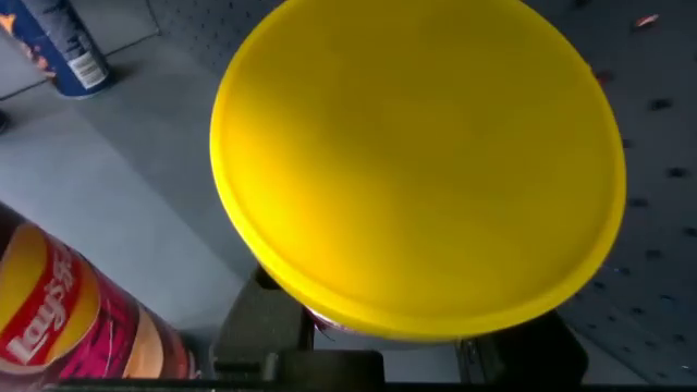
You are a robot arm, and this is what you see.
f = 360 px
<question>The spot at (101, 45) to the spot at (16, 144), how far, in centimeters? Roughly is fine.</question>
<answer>17 cm</answer>
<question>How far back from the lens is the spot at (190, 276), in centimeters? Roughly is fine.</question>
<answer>29 cm</answer>
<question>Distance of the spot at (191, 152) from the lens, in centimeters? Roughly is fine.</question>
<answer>37 cm</answer>
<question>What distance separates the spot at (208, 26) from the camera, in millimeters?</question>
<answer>389 mm</answer>
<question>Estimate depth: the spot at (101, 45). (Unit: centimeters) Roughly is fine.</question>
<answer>46 cm</answer>
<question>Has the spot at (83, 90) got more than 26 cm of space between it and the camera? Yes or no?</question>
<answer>yes</answer>
